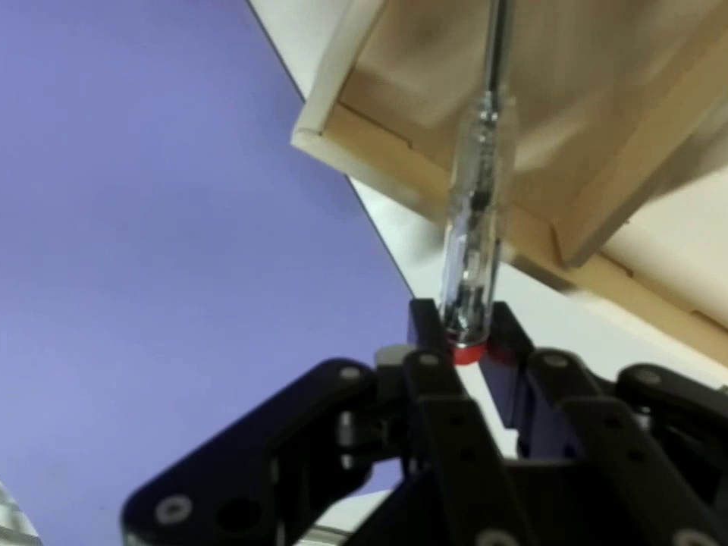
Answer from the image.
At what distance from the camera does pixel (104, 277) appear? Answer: Looks like 0.222 m.
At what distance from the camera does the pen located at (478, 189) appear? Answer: Looks like 0.144 m.
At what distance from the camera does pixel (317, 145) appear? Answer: Looks like 0.157 m.
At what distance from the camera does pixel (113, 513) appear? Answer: Looks like 0.322 m.
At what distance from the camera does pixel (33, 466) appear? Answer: Looks like 0.302 m.
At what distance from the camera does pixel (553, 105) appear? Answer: Looks like 0.164 m.
